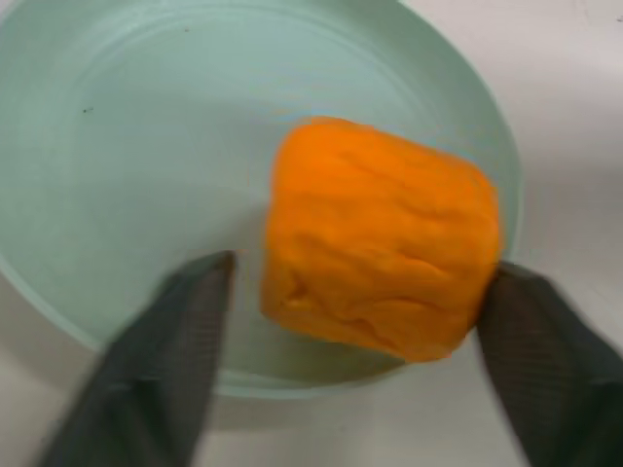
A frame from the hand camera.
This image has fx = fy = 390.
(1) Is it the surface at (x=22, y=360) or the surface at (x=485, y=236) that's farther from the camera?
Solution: Seen from the camera, of the surface at (x=22, y=360) and the surface at (x=485, y=236) the further one is the surface at (x=22, y=360).
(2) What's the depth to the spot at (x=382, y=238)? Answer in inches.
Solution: The range from the camera to the spot at (x=382, y=238) is 3.2 inches.
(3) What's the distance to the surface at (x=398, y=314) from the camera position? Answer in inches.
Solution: The distance from the camera to the surface at (x=398, y=314) is 3.4 inches.
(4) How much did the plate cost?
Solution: I can't tell what the plate cost from a photo.
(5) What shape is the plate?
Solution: The plate is round.
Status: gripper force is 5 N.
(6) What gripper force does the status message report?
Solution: The status message reports a gripper force of 5 N.
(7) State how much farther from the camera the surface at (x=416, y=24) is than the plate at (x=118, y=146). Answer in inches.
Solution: Compared with the plate at (x=118, y=146), the surface at (x=416, y=24) is farther from the lens by 1.9 inches.
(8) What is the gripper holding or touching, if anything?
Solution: The gripper's fingers are on either side of an orange block-like object, but I can't tell whether they have a firm hold on it.
